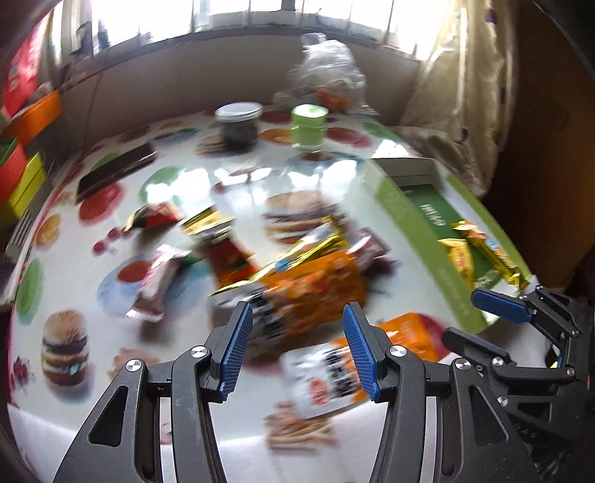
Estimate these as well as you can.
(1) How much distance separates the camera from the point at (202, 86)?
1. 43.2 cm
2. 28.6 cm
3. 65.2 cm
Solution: 1
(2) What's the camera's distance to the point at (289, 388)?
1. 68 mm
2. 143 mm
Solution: 2
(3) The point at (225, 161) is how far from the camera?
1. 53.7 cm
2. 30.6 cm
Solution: 2
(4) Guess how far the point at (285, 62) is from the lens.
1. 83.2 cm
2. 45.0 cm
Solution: 2
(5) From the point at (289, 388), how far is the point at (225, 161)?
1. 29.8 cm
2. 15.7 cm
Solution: 1
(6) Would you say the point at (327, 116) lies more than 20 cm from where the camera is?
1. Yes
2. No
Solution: 1
